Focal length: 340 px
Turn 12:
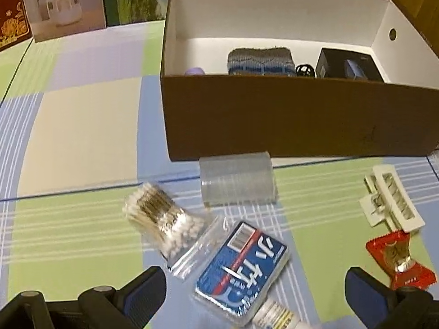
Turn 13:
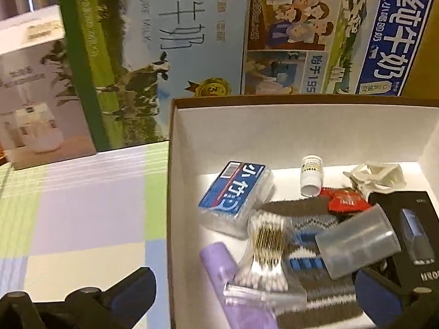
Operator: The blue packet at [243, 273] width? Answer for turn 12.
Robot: 5.4cm
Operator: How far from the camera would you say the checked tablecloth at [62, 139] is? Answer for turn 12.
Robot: 35.3cm
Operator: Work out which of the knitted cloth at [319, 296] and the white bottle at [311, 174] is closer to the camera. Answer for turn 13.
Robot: the knitted cloth
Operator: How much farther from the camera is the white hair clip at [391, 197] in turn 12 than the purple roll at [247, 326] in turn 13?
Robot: 5.0cm
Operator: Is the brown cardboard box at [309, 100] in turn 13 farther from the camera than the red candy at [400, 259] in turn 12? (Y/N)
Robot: Y
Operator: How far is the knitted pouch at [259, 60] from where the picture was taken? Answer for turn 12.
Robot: 43.0cm
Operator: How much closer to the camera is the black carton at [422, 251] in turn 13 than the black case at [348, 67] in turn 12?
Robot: 10.6cm
